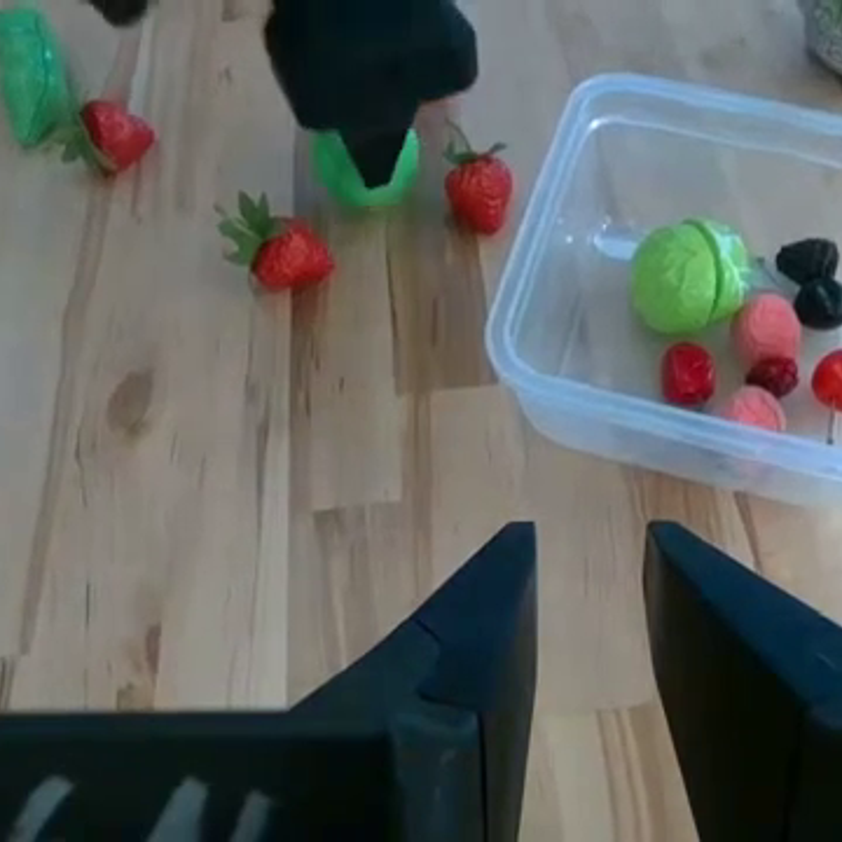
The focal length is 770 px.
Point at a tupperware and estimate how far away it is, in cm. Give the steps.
Location: (672, 150)
Endpoints: (715, 483), (798, 108)
Span in the image = sqrt((798 - 715)^2 + (483 - 108)^2) = 384 px
Real span: about 16.4 cm
Depth = focal length * real span / span in the image = 770 * 16.4 / 384 = 32.9 cm
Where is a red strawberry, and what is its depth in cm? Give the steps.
Location: (480, 183)
Endpoints: (445, 178), (511, 178)
Span in the image = 511 - 445 = 66 px
Real span: about 3.0 cm
Depth = focal length * real span / span in the image = 770 * 3.0 / 66 = 35.0 cm
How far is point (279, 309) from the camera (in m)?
0.34
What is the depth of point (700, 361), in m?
0.32
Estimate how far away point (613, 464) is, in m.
0.31
